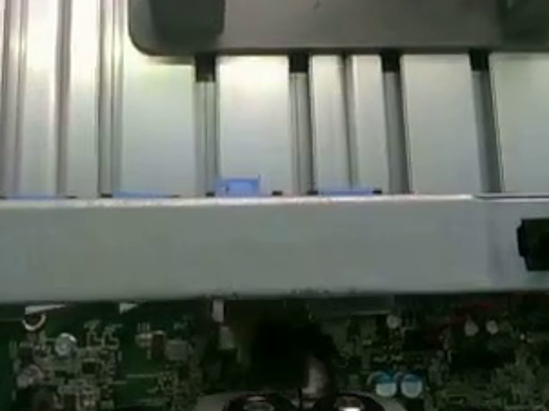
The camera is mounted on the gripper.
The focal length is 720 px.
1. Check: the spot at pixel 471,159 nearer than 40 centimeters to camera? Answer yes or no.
yes
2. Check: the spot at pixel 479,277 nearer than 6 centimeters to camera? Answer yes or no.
no
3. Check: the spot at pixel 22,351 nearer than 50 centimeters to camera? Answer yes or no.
yes
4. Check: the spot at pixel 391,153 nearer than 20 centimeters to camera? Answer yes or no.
no
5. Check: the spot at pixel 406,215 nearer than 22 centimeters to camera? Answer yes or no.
yes
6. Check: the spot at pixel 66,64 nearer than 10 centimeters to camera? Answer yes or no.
no
